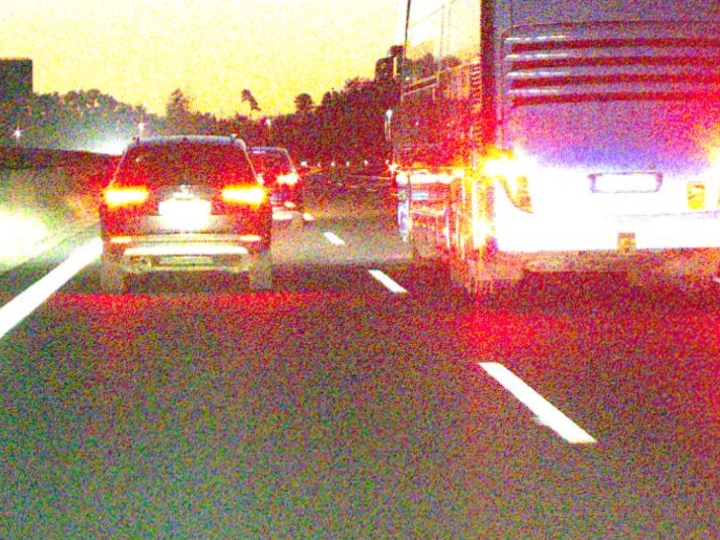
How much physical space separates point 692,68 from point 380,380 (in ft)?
29.5

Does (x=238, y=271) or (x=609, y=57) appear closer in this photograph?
(x=609, y=57)

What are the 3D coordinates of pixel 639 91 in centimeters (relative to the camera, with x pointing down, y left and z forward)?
(-153, -242, 3117)

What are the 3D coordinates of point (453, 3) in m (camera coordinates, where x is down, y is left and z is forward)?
(-2.98, -1.05, 40.57)

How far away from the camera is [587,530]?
559 inches

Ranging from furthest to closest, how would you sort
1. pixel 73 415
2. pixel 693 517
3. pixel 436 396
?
pixel 436 396
pixel 73 415
pixel 693 517

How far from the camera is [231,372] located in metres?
23.4

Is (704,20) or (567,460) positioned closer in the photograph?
(567,460)

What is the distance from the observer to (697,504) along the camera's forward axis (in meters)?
15.2

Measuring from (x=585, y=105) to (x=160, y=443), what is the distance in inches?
531

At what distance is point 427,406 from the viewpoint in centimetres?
2068

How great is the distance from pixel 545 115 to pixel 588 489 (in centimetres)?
1546

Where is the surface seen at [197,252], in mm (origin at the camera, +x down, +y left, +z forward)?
(-171, 1554, 34399)

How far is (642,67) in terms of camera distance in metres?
31.1

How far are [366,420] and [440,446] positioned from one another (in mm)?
1491

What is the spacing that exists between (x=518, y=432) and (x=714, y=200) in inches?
503

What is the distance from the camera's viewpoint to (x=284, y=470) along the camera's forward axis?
16.7 m

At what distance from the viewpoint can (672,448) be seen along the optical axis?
59.5 ft

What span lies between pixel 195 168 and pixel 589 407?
14.9m

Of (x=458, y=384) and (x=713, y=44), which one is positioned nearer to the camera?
(x=458, y=384)

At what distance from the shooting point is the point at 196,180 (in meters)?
34.6

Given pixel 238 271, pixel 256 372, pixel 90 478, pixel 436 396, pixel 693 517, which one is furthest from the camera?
pixel 238 271

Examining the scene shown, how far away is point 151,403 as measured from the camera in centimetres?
2078
